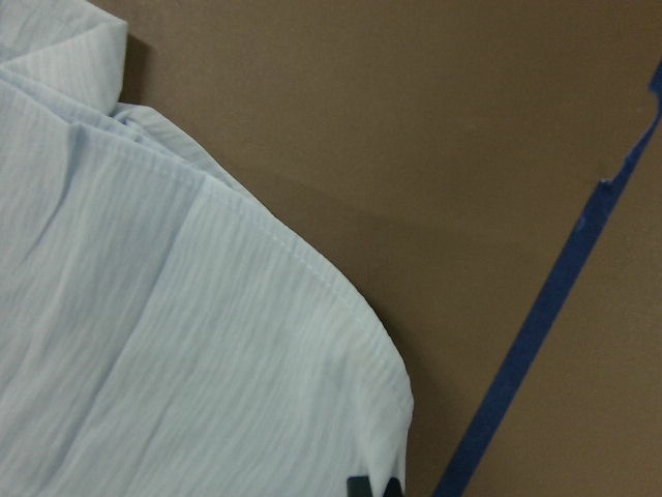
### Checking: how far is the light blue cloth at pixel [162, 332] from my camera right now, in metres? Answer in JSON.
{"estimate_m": 0.197}

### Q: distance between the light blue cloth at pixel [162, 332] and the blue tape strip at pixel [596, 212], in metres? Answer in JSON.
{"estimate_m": 0.178}

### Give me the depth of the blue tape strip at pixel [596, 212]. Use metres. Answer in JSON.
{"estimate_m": 0.183}

